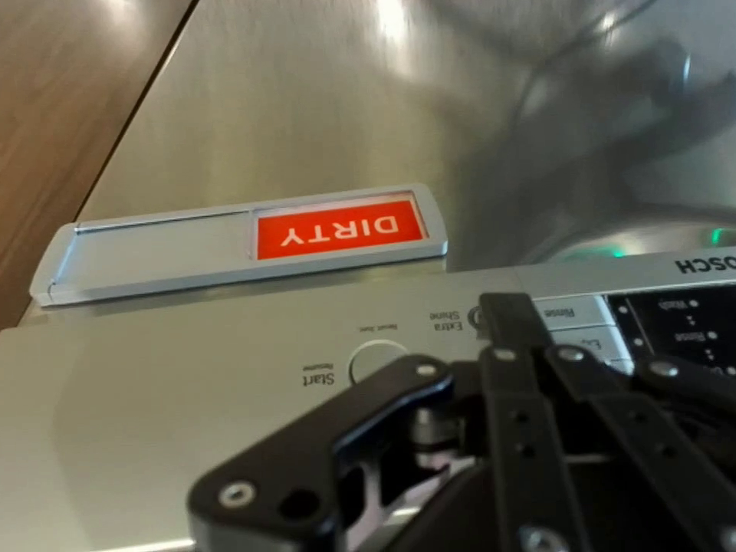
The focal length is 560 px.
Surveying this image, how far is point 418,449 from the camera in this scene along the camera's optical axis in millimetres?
123

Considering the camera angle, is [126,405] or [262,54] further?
[262,54]

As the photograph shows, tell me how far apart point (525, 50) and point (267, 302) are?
1.215 feet

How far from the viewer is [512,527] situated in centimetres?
7.0

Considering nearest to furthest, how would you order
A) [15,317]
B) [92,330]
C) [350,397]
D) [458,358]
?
1. [350,397]
2. [458,358]
3. [92,330]
4. [15,317]

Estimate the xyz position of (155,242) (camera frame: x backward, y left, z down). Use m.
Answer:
(-0.262, 0.096, -0.015)

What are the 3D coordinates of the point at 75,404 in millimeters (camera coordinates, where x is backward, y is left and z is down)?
(-201, 101, 45)

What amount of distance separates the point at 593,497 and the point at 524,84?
15.30 inches

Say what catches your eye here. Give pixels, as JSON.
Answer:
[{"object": "round Start button", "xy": [373, 360]}]

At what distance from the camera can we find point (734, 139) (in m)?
0.348

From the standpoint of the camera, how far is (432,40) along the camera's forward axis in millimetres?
500

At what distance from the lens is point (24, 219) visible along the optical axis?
1.046 ft

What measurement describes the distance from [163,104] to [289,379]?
0.938 ft

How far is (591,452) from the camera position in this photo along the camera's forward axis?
0.102 metres

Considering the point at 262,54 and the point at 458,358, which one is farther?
the point at 262,54

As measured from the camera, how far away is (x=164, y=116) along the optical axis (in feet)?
1.282

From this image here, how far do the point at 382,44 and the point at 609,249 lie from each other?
31.7 cm

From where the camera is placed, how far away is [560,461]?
0.086 meters
